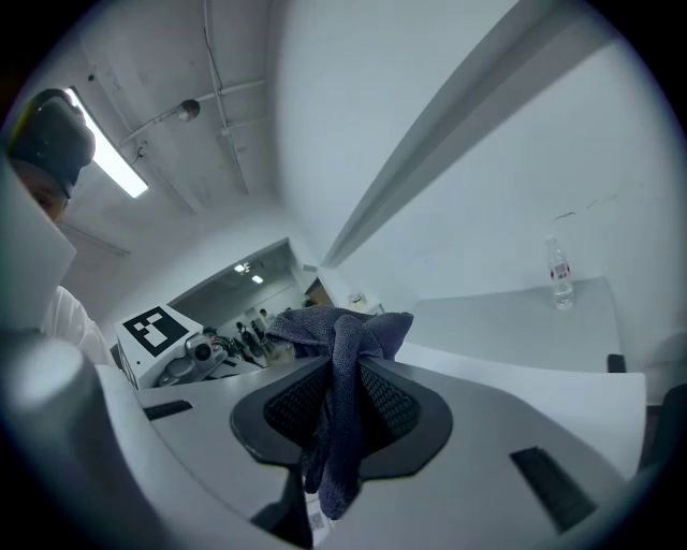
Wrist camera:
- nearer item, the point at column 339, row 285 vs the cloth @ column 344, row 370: the cloth @ column 344, row 370
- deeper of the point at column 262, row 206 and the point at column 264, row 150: the point at column 262, row 206
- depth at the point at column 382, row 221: 1000 millimetres
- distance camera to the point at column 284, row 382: 68 millimetres
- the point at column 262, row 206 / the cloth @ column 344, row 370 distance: 2867 millimetres
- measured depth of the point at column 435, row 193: 610 millimetres
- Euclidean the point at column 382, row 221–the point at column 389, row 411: 1055 millimetres
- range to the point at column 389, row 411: 69 millimetres
